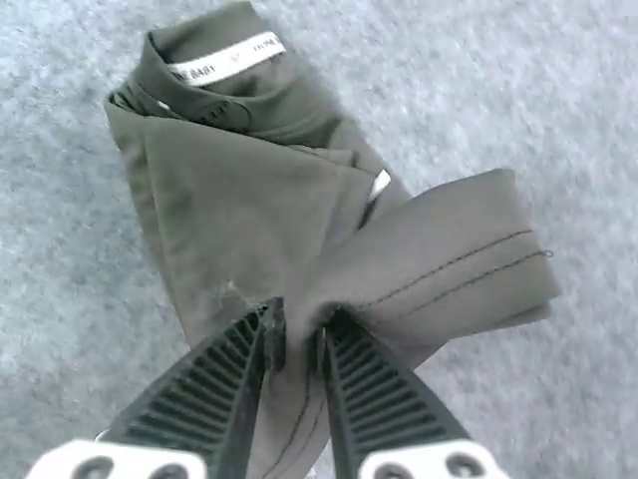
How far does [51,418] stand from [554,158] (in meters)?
0.29

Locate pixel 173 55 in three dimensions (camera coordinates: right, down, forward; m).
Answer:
(-0.067, -0.080, 0.195)

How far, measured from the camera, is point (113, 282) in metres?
0.23

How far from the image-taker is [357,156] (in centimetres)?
22.4

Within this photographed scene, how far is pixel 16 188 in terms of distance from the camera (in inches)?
8.69

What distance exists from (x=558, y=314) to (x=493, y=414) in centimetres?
6.5

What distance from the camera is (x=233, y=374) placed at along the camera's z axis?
9.9 centimetres

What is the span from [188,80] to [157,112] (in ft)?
0.07

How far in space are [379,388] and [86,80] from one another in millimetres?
212

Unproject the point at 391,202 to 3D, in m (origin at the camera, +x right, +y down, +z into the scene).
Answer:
(0.031, -0.019, 0.221)

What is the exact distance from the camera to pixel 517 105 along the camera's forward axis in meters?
0.24

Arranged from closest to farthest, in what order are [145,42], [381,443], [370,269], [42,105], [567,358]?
[381,443]
[370,269]
[145,42]
[42,105]
[567,358]

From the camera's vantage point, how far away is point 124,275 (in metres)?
0.23

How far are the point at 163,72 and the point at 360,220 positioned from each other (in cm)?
10.7

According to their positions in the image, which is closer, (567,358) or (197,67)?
(197,67)

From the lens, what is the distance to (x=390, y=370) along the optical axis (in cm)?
9.9

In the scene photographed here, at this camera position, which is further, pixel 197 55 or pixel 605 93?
pixel 605 93

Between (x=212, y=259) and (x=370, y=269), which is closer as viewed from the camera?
(x=370, y=269)

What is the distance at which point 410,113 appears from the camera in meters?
0.23

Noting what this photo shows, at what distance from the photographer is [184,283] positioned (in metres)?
0.21

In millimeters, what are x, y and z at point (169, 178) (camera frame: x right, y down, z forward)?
(-71, -28, 202)

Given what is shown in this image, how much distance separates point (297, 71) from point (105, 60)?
0.310 feet

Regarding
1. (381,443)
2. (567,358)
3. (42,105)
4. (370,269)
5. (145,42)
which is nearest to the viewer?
(381,443)
